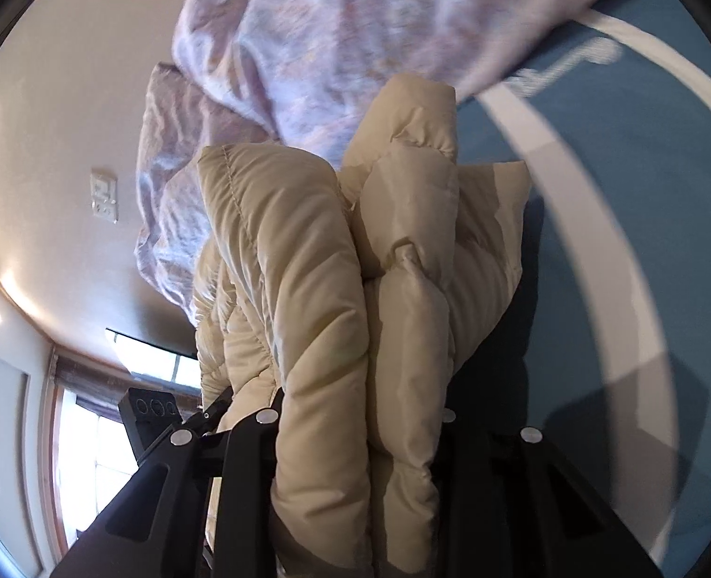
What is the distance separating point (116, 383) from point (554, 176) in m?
3.572

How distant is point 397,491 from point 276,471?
33 mm

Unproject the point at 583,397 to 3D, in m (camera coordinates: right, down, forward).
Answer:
(0.095, 0.045, 0.086)

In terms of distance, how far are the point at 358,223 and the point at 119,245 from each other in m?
0.924

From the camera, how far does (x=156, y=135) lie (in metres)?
0.313

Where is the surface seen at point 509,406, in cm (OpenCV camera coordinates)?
(7.3, 5.6, 11.5)

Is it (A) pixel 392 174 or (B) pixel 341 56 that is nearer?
(A) pixel 392 174

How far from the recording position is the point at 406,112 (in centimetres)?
9.5

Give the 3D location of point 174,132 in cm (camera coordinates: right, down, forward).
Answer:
(-26.5, -22.8, 31.6)

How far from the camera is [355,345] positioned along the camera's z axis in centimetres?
7.4

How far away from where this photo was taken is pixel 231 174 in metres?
0.092

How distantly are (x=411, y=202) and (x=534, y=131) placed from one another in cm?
13.3

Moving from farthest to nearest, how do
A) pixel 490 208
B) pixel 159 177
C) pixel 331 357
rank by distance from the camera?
pixel 159 177, pixel 490 208, pixel 331 357

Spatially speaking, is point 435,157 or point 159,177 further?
point 159,177

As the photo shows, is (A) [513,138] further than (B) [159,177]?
No

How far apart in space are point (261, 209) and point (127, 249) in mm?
896

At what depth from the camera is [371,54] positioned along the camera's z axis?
0.604ft

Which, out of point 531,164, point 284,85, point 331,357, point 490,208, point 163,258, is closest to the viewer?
point 331,357

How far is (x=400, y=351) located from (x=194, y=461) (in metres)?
0.068

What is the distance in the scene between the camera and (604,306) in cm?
8.9

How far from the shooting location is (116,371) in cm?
226.3

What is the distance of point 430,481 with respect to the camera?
0.204 feet

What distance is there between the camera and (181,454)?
6.2cm
